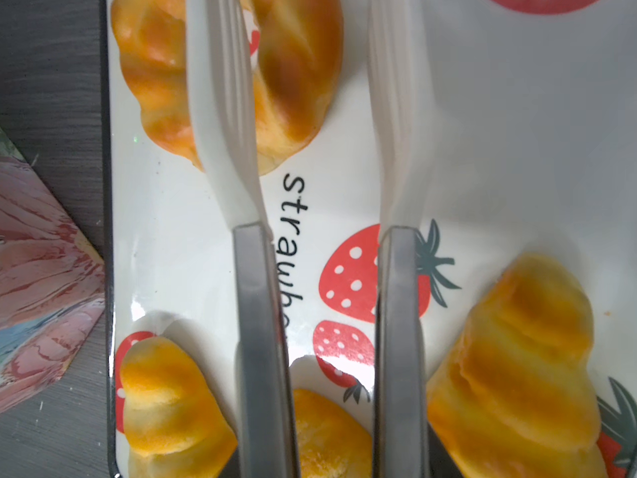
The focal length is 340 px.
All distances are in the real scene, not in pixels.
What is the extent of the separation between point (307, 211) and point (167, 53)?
8.6 cm

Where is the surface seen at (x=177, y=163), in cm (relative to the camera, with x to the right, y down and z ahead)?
(-7.5, -3.8, 18.7)

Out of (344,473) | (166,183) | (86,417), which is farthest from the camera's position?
(86,417)

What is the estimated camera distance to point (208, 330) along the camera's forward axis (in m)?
0.201

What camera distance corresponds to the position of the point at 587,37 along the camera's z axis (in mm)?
112

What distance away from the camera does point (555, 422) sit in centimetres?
10.7

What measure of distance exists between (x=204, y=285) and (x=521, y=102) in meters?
0.176

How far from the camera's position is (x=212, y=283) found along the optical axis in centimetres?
19.3

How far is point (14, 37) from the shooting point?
0.215 m

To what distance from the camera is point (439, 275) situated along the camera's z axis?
5.78 inches

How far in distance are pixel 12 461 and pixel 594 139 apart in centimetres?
46.7

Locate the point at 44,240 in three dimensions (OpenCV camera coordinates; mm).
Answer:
(-157, 1, 206)

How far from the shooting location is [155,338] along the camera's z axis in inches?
8.06

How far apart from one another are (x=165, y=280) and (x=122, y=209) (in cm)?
4.3

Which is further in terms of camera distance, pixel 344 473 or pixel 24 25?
pixel 24 25

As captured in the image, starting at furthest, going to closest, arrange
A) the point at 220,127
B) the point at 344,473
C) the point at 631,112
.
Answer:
the point at 344,473, the point at 631,112, the point at 220,127

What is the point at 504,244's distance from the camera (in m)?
0.135

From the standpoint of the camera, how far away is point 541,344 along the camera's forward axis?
4.43 inches

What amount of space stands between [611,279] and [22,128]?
0.329 meters

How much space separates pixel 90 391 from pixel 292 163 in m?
0.223

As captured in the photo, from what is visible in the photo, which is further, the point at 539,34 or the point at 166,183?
the point at 166,183

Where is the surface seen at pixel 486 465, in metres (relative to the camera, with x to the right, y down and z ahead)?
(0.058, 0.073, 0.111)
